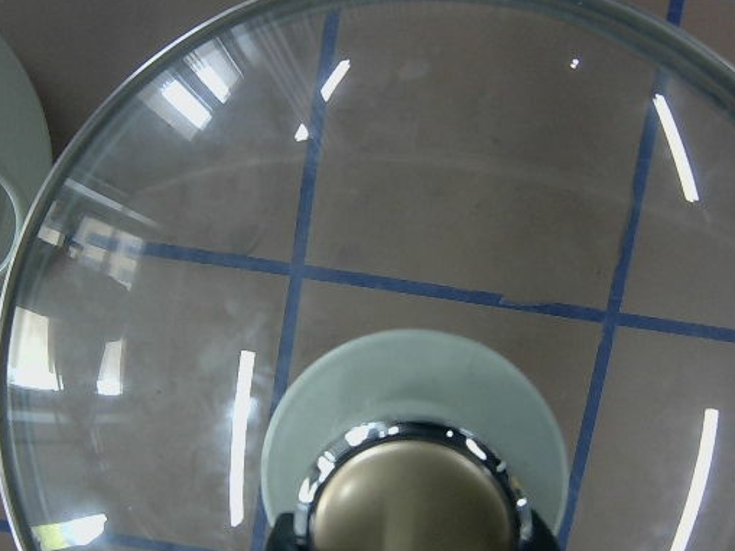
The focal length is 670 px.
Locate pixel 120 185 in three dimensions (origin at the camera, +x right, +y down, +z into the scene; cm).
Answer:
(-8.0, -2.9, 21.6)

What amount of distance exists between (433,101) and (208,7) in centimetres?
17.6

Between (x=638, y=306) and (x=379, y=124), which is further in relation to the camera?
(x=638, y=306)

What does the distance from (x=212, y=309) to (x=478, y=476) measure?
348mm

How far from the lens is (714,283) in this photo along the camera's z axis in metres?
0.490

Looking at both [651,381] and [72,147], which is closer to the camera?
[72,147]

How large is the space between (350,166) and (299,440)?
31.7cm

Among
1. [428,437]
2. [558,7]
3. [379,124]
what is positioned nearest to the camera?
[428,437]

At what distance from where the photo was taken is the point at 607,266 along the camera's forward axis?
0.490 meters

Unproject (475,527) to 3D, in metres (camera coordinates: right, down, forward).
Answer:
(0.021, 0.048, 0.127)

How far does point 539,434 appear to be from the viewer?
0.149 m

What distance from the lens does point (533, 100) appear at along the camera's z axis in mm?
425

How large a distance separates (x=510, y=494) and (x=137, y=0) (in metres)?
0.453

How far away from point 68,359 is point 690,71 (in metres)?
0.215

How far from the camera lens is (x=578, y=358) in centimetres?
49.9

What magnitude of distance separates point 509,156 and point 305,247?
153 mm

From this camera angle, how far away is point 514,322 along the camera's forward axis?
49.5 centimetres

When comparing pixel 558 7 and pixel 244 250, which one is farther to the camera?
pixel 244 250

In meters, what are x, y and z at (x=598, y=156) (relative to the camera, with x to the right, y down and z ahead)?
(0.153, -0.079, 0.447)

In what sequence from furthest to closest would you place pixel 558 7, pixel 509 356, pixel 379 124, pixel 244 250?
pixel 509 356
pixel 244 250
pixel 379 124
pixel 558 7

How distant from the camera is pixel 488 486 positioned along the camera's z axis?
12.7cm

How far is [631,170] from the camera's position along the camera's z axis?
458 millimetres

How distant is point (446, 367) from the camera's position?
0.487 ft
